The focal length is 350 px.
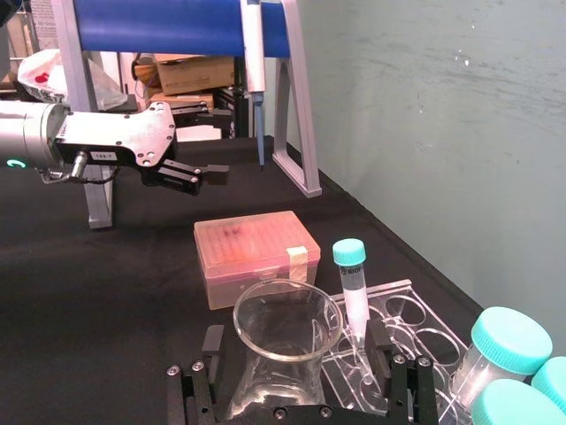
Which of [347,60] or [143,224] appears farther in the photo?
[347,60]

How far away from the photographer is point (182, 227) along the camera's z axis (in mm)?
458

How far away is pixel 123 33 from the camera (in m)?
0.40

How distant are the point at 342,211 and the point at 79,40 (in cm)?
39.7

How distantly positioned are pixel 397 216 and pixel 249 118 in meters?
0.92

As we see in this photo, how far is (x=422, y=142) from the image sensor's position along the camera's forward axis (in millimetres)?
767

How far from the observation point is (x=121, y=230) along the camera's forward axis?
445 millimetres

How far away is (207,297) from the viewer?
35.3 cm

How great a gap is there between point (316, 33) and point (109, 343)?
1087 millimetres

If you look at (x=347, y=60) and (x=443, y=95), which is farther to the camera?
(x=347, y=60)

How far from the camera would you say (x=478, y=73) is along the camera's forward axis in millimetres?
616

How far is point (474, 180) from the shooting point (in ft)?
2.17

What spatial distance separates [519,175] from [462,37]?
10.84 inches

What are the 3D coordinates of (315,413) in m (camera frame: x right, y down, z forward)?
(0.010, 0.059, 0.102)

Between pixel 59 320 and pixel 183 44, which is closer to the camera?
pixel 59 320

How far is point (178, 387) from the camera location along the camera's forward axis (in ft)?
0.41

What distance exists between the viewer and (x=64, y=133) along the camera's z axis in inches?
11.64

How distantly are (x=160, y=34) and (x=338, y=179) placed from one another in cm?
79.3

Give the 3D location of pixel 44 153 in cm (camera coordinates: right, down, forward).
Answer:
(-19.8, -5.0, 28.9)

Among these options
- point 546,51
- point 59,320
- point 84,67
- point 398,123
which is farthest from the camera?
point 398,123

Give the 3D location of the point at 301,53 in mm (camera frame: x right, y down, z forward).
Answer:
(28, -227, 493)

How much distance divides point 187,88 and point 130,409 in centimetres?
169.3

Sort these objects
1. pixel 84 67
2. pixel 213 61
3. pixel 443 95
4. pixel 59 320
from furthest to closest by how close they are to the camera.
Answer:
pixel 213 61 > pixel 443 95 > pixel 84 67 > pixel 59 320
